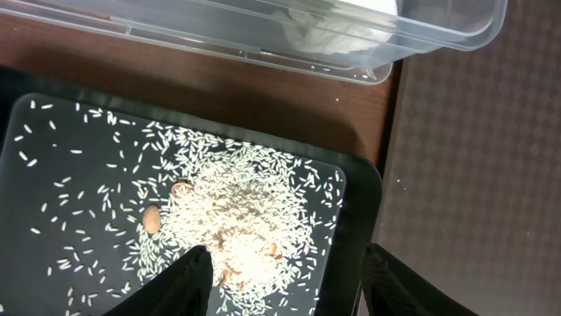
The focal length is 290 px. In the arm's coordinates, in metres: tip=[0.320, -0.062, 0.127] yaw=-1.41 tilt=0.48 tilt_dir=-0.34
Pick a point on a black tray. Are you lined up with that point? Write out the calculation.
Black tray: pixel (18, 83)
Going straight down, the gripper lands at: (241, 196)
Offset right in the picture ≈ -0.139 m
Offset up in the picture ≈ 0.075 m
Picture right, in the arm's axes = (cos(yaw), sin(yaw)) = (cos(-1.41), sin(-1.41)) = (0.160, -0.987)
Picture up, in the arm's axes = (-sin(yaw), cos(yaw)) = (0.987, 0.160)
Move = offset right × picture right + offset up × picture up = -0.139 × (0.160, -0.987) + 0.075 × (0.987, 0.160) = (0.052, 0.149) m
New position = tip + move = (0.320, -0.062) + (0.052, 0.149) = (0.372, 0.087) m
Distance to move = √(0.052² + 0.149²) = 0.158 m
Lined up (within 0.02 m)? 0.158 ≥ 0.02, so no
